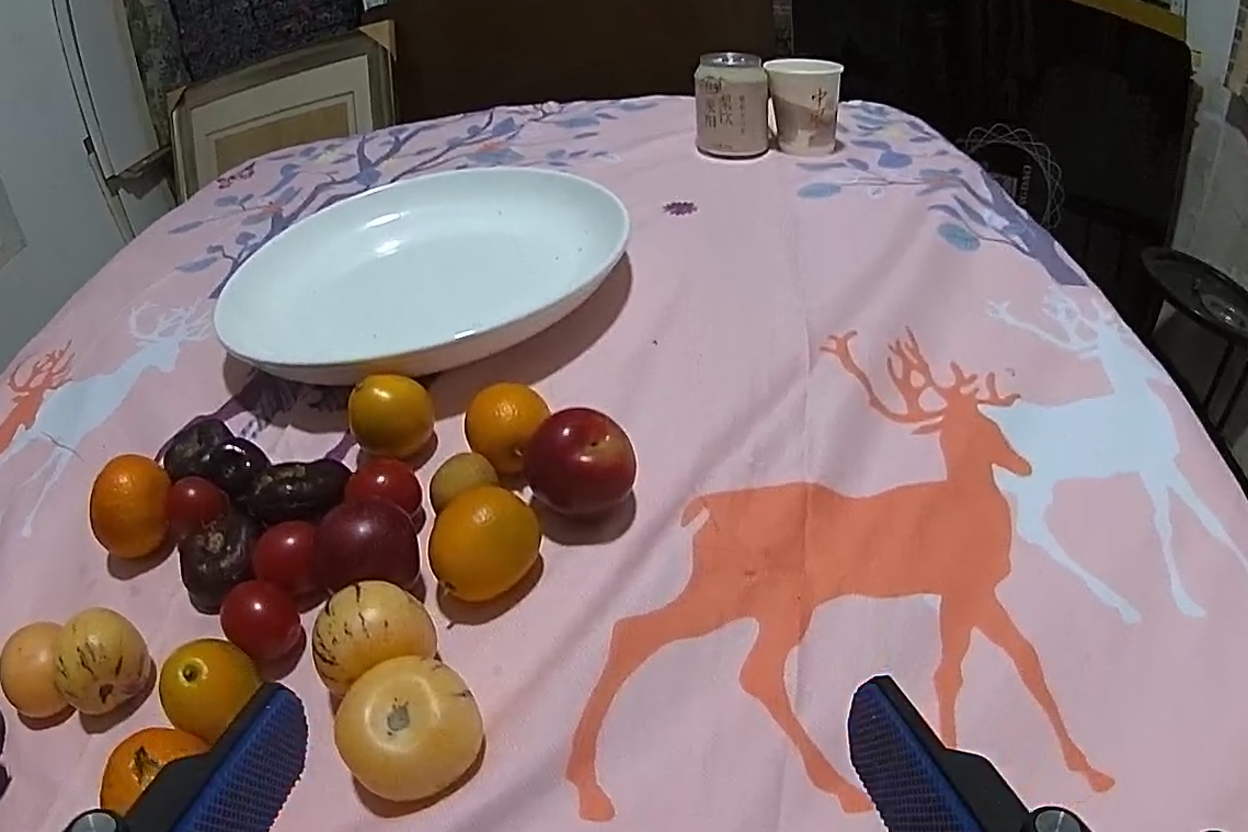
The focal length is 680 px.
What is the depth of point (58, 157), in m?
1.06
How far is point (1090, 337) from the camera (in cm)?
29.8
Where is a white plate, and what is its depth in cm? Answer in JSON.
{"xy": [422, 275], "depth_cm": 41.1}
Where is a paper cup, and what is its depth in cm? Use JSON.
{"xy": [805, 88], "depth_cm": 48.1}
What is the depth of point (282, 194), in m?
0.60
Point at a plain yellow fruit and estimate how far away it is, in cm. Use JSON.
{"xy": [482, 547], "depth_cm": 22.3}
